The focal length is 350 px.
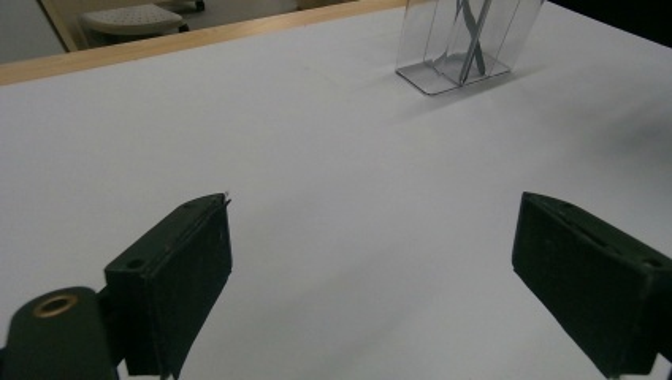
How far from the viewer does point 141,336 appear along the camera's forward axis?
0.062 metres

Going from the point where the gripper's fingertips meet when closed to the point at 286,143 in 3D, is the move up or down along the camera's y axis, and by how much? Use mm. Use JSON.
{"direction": "up", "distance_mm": 45}

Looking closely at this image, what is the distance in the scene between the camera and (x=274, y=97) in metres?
0.322

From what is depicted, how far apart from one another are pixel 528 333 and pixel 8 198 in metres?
0.332

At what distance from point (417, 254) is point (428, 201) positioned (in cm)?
4.6

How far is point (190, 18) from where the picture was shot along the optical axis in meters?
1.819

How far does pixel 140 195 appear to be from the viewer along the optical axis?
0.235m

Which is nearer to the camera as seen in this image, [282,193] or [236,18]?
[282,193]

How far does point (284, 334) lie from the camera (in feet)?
0.580

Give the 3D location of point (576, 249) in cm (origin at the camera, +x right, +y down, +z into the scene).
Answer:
(5.2, 1.3, 7.3)

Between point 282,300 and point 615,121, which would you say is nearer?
point 282,300

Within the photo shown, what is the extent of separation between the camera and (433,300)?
0.193 meters

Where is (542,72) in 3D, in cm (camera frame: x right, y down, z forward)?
(23.1, -13.2, 38.3)

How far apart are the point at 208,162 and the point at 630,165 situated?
0.339 metres

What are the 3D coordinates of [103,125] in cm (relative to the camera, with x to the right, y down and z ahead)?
(-19.3, -5.3, 28.3)

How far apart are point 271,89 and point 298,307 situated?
0.221 metres

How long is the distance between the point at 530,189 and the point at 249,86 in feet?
0.861

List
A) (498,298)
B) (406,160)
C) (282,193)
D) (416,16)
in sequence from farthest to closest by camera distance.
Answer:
(416,16)
(406,160)
(282,193)
(498,298)

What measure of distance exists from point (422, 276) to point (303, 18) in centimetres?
42.7

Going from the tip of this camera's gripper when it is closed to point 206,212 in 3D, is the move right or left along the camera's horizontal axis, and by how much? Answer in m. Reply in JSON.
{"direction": "left", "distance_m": 0.041}

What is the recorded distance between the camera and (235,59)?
1.207 ft

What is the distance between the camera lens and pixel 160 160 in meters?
0.259

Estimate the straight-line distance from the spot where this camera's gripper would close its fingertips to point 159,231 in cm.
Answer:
6.2

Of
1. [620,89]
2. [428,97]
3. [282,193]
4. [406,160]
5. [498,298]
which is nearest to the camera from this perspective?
[498,298]

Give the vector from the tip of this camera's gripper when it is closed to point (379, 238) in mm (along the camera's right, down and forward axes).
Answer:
(18, 24, 107)

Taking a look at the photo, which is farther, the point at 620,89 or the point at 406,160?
the point at 620,89

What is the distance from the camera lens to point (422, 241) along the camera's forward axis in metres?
0.220
